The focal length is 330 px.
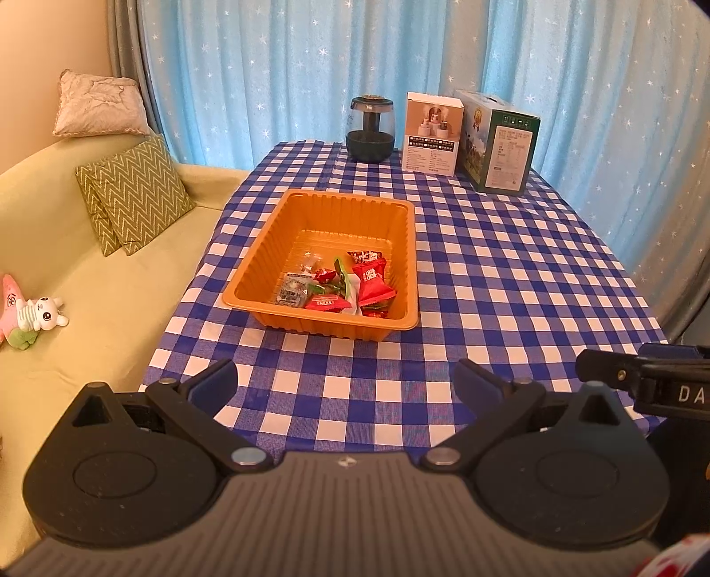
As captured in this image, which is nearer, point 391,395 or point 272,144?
point 391,395

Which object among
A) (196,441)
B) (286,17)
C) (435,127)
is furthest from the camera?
(286,17)

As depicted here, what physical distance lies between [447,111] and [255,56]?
0.745 meters

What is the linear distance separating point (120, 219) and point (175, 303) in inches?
17.83

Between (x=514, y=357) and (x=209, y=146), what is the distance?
1414 millimetres

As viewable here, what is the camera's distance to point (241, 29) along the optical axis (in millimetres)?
885

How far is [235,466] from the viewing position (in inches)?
2.19

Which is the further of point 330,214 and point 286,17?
point 286,17

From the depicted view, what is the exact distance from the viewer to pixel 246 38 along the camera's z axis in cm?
90.7

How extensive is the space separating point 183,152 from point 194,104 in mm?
261

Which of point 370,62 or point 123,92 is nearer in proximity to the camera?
point 370,62

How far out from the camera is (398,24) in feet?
2.540

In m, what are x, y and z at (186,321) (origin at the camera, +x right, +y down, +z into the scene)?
(-0.213, 0.054, 0.405)

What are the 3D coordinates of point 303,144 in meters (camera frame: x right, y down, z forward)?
(-0.124, -0.396, 0.905)

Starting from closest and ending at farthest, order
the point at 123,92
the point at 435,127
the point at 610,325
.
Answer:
1. the point at 610,325
2. the point at 435,127
3. the point at 123,92

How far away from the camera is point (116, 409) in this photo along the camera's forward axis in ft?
0.221

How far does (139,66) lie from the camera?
1036mm

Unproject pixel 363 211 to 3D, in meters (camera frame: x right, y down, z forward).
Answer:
(0.028, -0.115, 0.536)

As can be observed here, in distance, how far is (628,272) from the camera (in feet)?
3.350

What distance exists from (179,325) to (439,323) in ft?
1.129

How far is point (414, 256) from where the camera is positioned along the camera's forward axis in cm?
42.1

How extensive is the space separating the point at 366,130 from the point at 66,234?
113.8 cm

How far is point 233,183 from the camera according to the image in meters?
1.211
